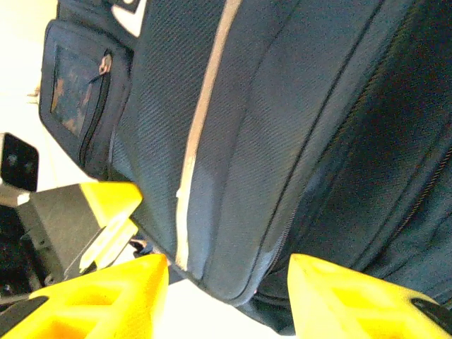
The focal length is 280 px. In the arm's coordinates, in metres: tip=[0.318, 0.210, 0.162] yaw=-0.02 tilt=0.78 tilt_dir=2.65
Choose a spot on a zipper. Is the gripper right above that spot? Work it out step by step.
Zipper: pixel (106, 63)
Going straight down, the gripper lands at: (283, 238)
Error right in the picture ≈ -0.172 m
Error up in the picture ≈ 0.102 m
Picture right, in the arm's axes = (cos(yaw), sin(yaw)) = (cos(-0.02), sin(-0.02)) = (1.000, -0.020)
Picture up, in the arm's axes = (-sin(yaw), cos(yaw)) = (0.020, 1.000)
Move = error right × picture right + error up × picture up = -0.172 × (1.000, -0.020) + 0.102 × (0.020, 1.000) = (-0.170, 0.105) m
Target = tip + move = (0.318, 0.210) + (-0.170, 0.105) = (0.148, 0.315) m
Distance to move = √((-0.170)² + 0.105²) = 0.200 m
Lined up (within 0.02 m)? 0.200 ≥ 0.02, so no
